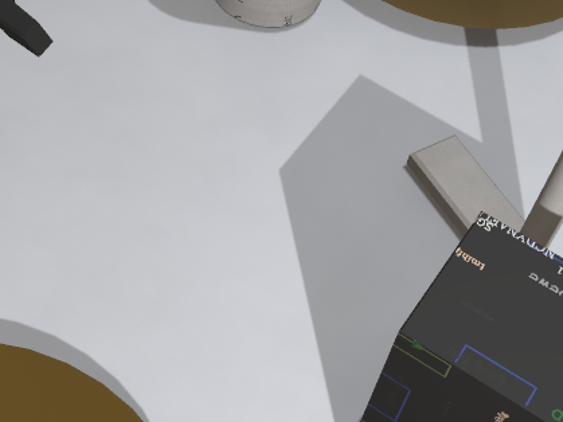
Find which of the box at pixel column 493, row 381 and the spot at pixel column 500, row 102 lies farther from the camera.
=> the spot at pixel column 500, row 102
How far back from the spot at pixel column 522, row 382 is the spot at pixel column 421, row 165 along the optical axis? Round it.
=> ~8 inches
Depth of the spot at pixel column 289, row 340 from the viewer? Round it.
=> ~22 inches
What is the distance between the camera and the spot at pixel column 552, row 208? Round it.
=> ~21 inches
